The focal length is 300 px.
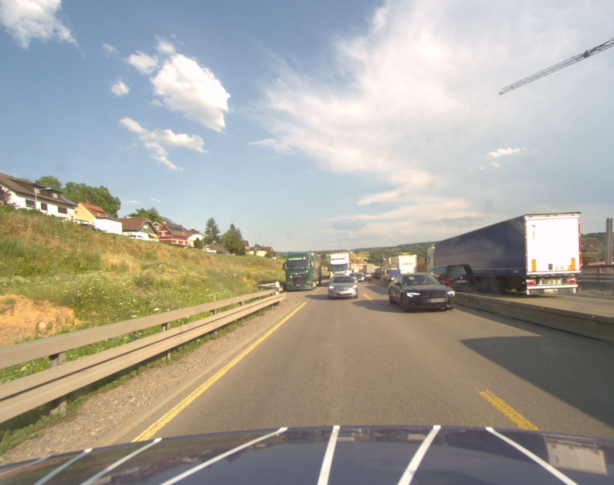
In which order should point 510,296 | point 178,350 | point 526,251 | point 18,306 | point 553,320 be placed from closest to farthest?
point 178,350
point 553,320
point 18,306
point 526,251
point 510,296

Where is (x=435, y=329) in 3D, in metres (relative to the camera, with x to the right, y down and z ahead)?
(3.61, 2.41, 7.72)

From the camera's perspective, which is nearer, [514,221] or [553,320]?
[553,320]

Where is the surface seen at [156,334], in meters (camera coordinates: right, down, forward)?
(-2.40, 1.50, 4.94)

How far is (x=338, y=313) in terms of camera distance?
11.9 meters

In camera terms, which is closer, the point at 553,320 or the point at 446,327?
the point at 553,320

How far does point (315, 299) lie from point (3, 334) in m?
13.6

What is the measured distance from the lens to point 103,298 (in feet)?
34.0

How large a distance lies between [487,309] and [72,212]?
8142 centimetres

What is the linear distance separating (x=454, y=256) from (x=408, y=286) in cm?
1193

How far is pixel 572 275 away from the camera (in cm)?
1217

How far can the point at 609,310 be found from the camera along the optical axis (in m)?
9.22

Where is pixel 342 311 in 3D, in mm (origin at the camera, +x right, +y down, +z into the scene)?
(1584, 3002, 12623)

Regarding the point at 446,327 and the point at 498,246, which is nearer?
the point at 446,327

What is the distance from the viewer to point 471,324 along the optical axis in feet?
26.8

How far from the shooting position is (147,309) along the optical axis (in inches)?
446

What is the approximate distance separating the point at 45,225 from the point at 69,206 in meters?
47.2

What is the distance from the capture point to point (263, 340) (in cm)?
755

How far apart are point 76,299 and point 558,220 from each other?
1887 cm

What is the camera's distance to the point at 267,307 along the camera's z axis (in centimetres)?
1101

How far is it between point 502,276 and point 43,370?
17.7 metres

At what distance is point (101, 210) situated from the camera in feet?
256

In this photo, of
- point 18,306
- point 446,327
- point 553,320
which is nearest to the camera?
point 553,320
